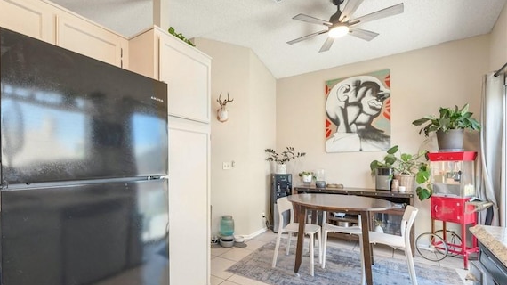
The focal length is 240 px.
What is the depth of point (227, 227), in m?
3.650
